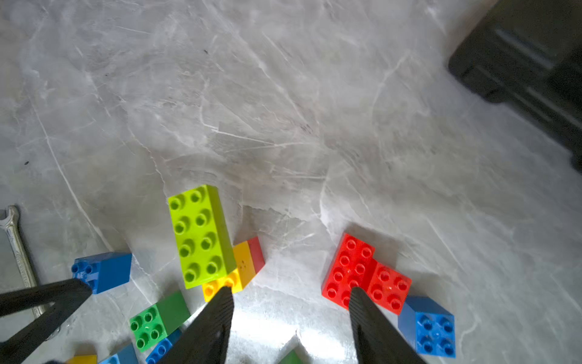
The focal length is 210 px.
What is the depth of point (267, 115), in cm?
25.7
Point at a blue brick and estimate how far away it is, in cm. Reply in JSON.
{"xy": [425, 321], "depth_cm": 17.3}
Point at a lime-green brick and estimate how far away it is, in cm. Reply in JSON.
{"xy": [203, 240], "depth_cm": 14.5}
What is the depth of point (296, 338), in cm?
22.1
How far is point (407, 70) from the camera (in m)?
0.245
